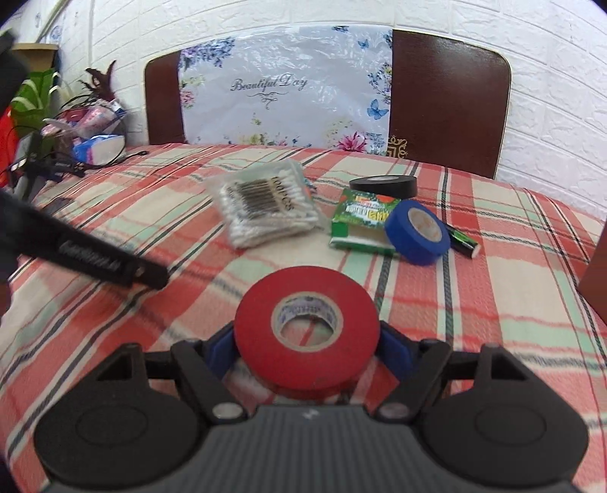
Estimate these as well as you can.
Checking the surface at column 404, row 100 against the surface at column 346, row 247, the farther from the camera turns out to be the surface at column 404, row 100.
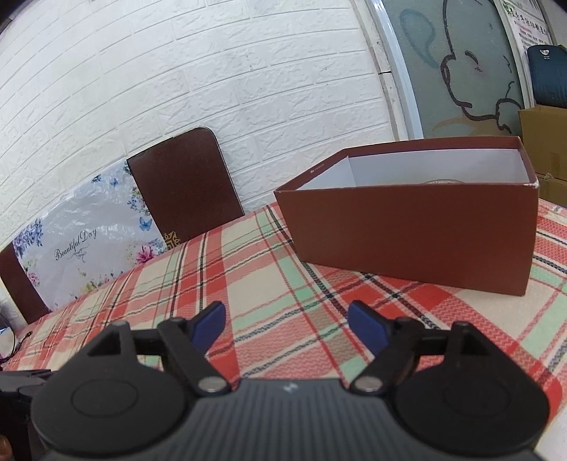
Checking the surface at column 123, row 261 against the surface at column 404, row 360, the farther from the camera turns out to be the surface at column 123, row 261.
